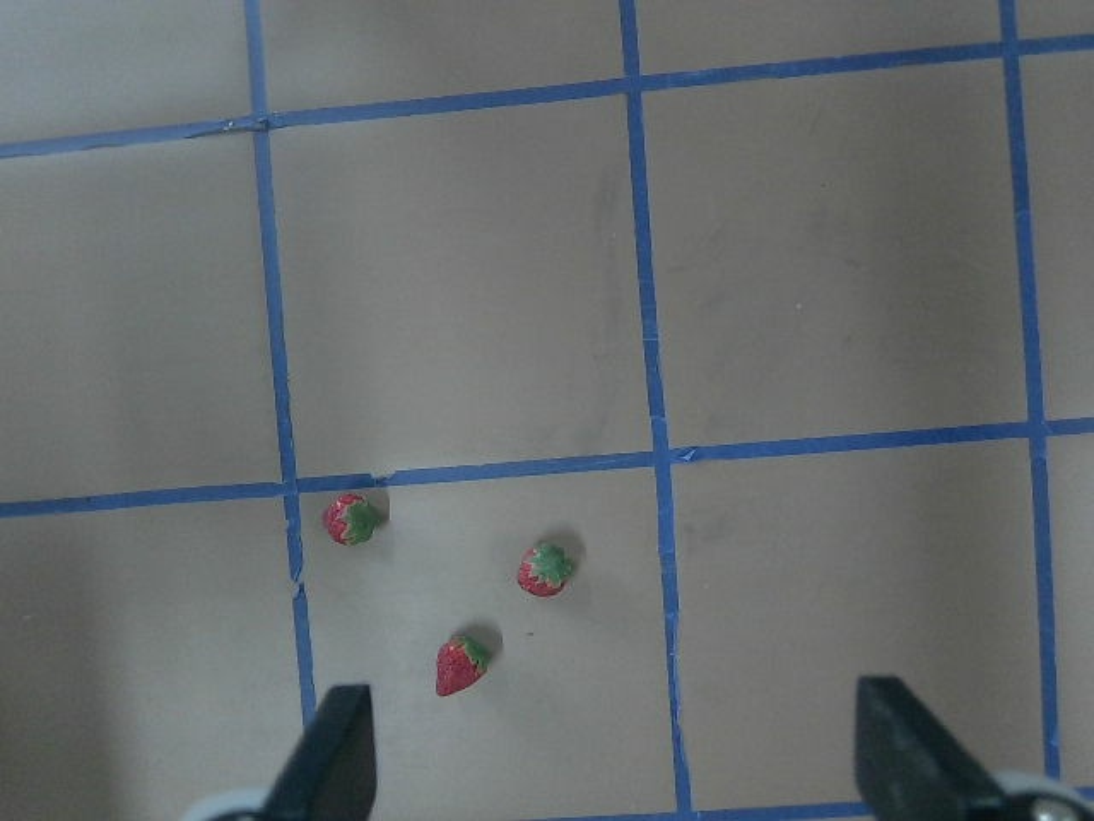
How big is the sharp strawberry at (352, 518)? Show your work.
Real size ≈ 3.0 cm
Opposite edges: (333, 538), (368, 503)
Size in pixels = sqrt((368 - 333)^2 + (538 - 503)^2) = 49 px
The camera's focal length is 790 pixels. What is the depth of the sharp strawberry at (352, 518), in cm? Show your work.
Distance from the camera = focal length * real size / size in pixels = 790 * 3.0 / 49 = 48.4 cm
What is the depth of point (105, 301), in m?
0.523
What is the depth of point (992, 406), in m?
0.503
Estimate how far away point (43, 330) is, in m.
0.525
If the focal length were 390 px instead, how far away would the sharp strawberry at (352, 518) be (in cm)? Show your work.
Distance from the camera = focal length * real size / size in pixels = 390 * 3.0 / 49 = 23.9 cm
